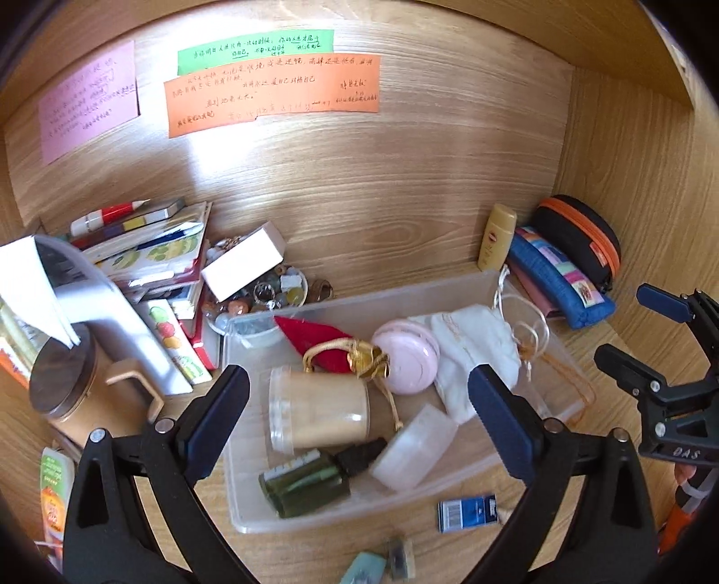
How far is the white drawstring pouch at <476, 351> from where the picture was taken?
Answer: about 221 millimetres
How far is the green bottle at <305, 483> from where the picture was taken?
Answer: about 145 millimetres
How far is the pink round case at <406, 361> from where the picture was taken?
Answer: about 211 millimetres
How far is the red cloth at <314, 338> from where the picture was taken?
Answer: about 193 millimetres
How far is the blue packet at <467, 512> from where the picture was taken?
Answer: about 149 millimetres
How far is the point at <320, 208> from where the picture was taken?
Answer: about 291 millimetres
